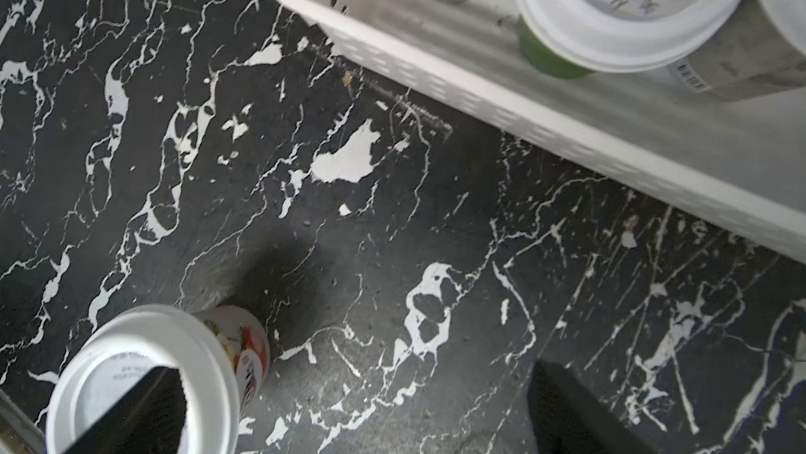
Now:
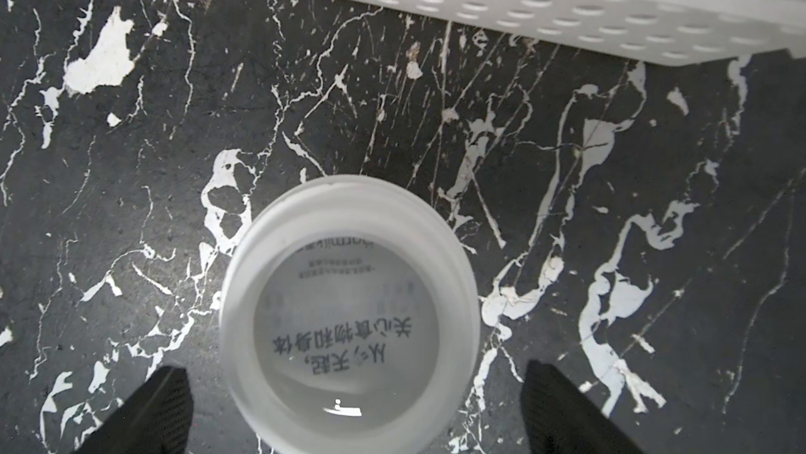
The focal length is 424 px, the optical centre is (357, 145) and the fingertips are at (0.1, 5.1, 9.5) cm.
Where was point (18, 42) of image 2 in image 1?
[281, 127]
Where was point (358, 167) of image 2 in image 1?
[559, 313]
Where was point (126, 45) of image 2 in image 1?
[369, 151]
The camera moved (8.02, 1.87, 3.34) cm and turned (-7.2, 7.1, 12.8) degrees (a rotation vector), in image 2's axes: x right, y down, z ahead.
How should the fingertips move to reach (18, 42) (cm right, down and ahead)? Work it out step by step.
Same point in image 1: (281, 127)
Lens distortion: small
Without the rotation = (281, 127) rotated by (7.2, -7.1, -12.8) degrees = (216, 96)
Disparity in x = 216 − 18 = 198 px
Pixels from centre = 216 − 357 = -141 px
Depth = (focal length × move right − pixels from centre × move ahead) / disparity = (424 × 8.02 − (-141) × 3.34) / 198 = (3400.48 − (-470.94)) / 198 = 3871.42 / 198 = 19.6 cm
Right of the camera ≈ -15.7 cm
Down from the camera ≈ -4.4 cm
From the fingertips = (right, down, depth) − fingertips = (-15.7, -4.4, 19.6) − (0.1, 5.1, 9.5) = (-15.8, -9.5, 10.1) cm
Between the fingers? no
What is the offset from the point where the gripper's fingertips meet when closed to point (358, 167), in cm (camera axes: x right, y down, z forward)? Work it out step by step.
Same point in image 1: (559, 313)
Lens distortion: small
Without the rotation = (559, 313) rotated by (7.2, -7.1, -12.8) degrees = (516, 209)
Disparity in x = 516 − 358 = 158 px
Pixels from centre = 516 − 357 = 159 px
Depth = (focal length × move right − pixels from centre × move ahead) / disparity = (424 × 8.02 − 159 × 3.34) / 158 = (3400.48 − 531.06) / 158 = 2869.42 / 158 = 18.2 cm
Right of the camera = (x − centre x) × depth / focal length = (358 − 357) × 18.2 / 424 = 0.0 cm
Down from the camera = (y − centre y) × depth / focal length = (167 − 145) × 18.2 / 424 = 0.9 cm
From the fingertips = (right, down, depth) − fingertips = (0.0, 0.9, 18.2) − (0.1, 5.1, 9.5) = (-0.1, -4.2, 8.7) cm
Between the fingers? no
